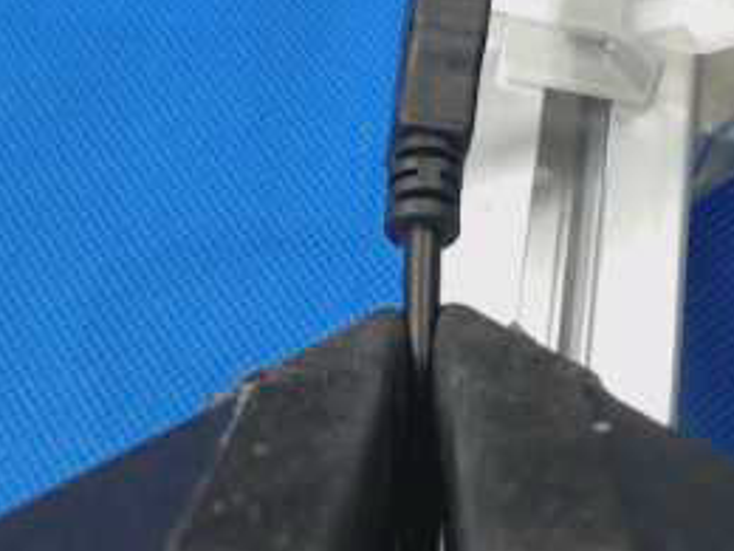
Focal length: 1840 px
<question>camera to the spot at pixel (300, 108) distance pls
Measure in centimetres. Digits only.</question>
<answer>24.5</answer>
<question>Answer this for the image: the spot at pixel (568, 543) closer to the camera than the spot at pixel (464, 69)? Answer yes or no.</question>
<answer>yes</answer>
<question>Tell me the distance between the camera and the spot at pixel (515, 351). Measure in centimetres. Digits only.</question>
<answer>14.0</answer>
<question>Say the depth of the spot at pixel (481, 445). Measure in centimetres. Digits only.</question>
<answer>12.0</answer>
